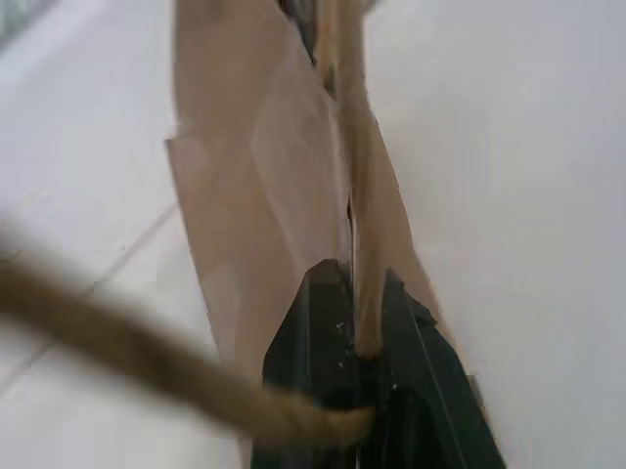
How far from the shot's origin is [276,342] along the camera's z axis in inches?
2.64

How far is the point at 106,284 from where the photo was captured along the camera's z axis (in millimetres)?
225

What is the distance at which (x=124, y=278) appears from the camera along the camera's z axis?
0.737 feet

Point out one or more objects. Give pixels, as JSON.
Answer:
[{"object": "paper wall", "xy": [259, 165]}]

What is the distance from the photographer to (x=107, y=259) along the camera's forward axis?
230 mm

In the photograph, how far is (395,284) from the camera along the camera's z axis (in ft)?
0.250

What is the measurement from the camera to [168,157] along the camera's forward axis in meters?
0.237

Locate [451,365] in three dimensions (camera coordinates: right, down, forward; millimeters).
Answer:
(23, 22, 64)

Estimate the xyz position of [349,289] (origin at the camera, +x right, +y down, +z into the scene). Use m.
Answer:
(0.007, 0.011, 0.075)

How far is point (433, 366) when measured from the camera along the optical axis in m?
0.062

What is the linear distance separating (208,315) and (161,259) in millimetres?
49

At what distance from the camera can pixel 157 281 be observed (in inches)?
8.67
